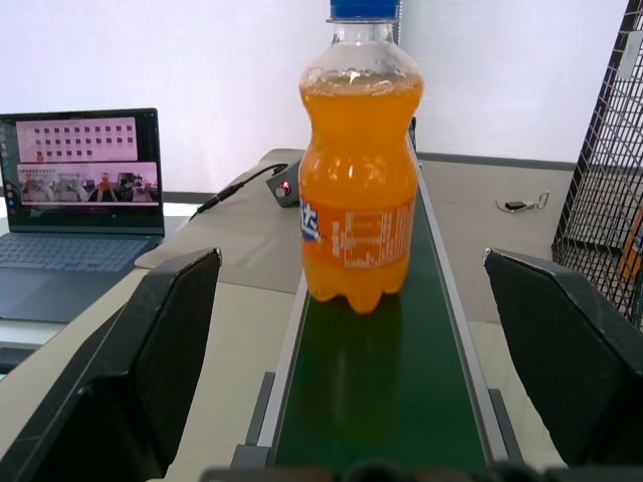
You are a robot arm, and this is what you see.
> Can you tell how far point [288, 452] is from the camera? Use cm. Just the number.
14.3
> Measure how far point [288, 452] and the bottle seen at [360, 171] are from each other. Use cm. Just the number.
12.3
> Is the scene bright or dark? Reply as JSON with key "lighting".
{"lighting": "bright"}
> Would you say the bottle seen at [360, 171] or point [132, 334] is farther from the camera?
bottle seen at [360, 171]
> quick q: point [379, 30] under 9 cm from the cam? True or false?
False.
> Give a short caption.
Orange drink on a green conveyor
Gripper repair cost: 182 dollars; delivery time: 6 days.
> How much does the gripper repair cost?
The gripper repair costs 182 dollars.
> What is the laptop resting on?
The laptop is on a white surface.
